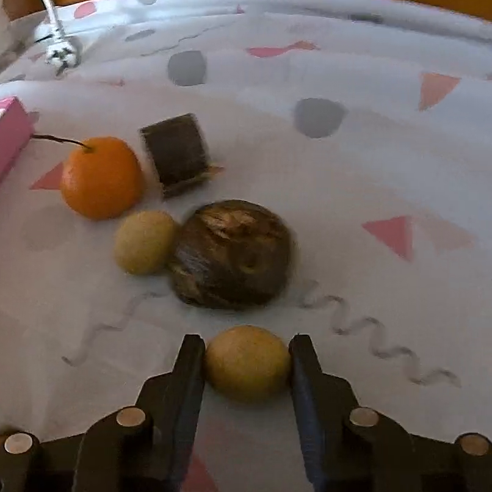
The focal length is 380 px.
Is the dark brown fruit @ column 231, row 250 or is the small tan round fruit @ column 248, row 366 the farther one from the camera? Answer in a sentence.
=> Measured from the camera, the farther of the dark brown fruit @ column 231, row 250 and the small tan round fruit @ column 248, row 366 is the dark brown fruit.
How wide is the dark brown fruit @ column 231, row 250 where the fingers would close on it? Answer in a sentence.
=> The physical width of the dark brown fruit @ column 231, row 250 comes out to 4 cm.
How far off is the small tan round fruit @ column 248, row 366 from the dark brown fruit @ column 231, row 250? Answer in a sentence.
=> The distance separating the dark brown fruit @ column 231, row 250 and the small tan round fruit @ column 248, row 366 is roughly 4 cm.
